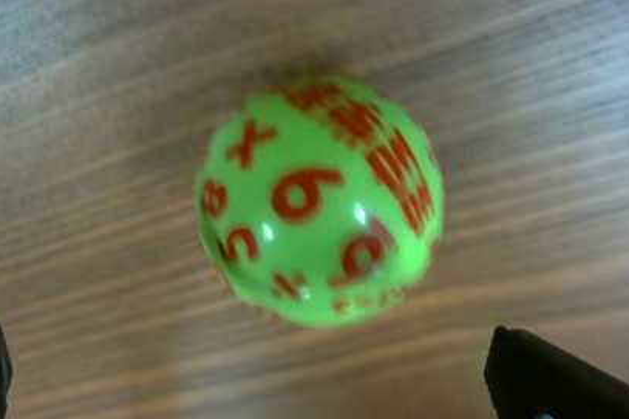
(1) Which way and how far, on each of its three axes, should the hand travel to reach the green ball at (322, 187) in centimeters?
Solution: Right by 1.3 cm / up by 2.3 cm / forward by 2.1 cm
